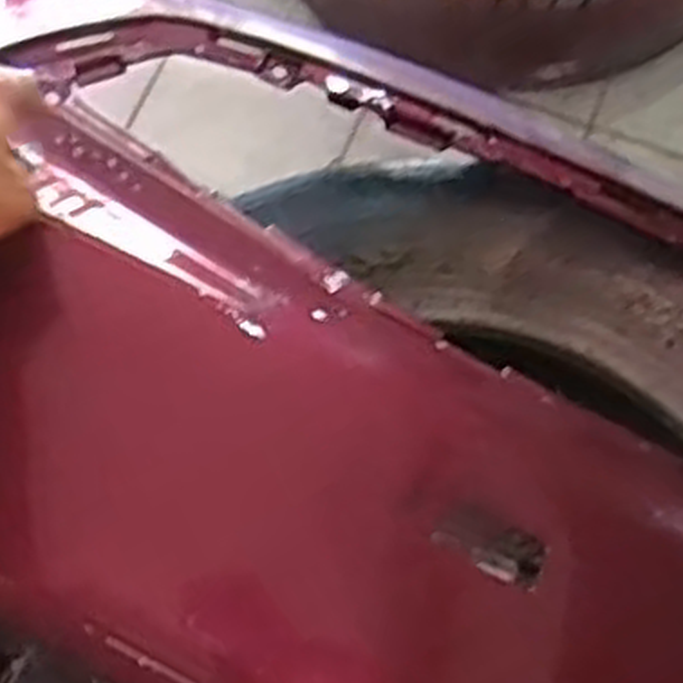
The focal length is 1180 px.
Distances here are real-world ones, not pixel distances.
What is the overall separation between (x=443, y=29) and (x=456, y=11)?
3.6 cm

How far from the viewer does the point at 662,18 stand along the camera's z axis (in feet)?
5.018

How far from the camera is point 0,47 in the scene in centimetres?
64.7

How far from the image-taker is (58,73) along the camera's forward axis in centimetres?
64.4

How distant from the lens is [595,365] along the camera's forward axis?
68.4 cm

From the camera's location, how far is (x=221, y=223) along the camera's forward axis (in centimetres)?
57.9

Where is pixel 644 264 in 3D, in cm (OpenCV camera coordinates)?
(16.3, -4.3, 66.8)

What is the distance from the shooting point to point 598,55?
60.56 inches

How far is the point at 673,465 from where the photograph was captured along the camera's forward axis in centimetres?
58.3

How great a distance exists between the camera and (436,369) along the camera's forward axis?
1.925 ft

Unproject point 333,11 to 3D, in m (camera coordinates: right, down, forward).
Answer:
(-0.011, -0.449, 1.589)

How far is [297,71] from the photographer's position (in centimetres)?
65.9

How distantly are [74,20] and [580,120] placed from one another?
1065mm

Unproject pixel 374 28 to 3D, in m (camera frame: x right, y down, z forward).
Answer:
(0.043, -0.413, 1.547)

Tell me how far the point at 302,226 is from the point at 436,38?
2.926 ft

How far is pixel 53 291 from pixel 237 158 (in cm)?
96.6

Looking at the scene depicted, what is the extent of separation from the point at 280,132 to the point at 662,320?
0.898 metres
